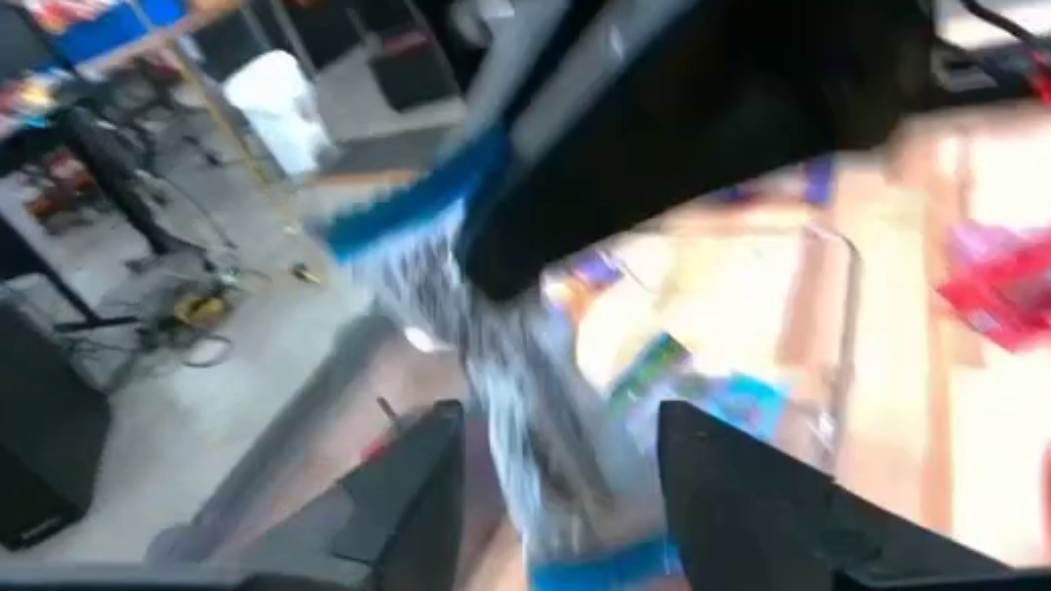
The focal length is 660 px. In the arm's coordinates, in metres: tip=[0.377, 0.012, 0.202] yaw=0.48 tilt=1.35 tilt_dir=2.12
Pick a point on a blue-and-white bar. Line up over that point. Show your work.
Blue-and-white bar: pixel (519, 419)
Where the gripper would land: (589, 491)
Offset right in the picture ≈ -0.008 m
Offset up in the picture ≈ 0.006 m
Picture right, in the arm's axes = (cos(yaw), sin(yaw)) = (cos(0.48), sin(0.48)) = (0.887, 0.462)
Picture up, in the arm's axes = (-sin(yaw), cos(yaw)) = (-0.462, 0.887)
Move = offset right × picture right + offset up × picture up = -0.008 × (0.887, 0.462) + 0.006 × (-0.462, 0.887) = (-0.010, 0.002) m
Target = tip + move = (0.377, 0.012) + (-0.010, 0.002) = (0.367, 0.014) m
Length of the move = √((-0.010)² + 0.002²) = 0.010 m
Lined up before moving (within 0.02 m)? 0.010 < 0.02, so yes
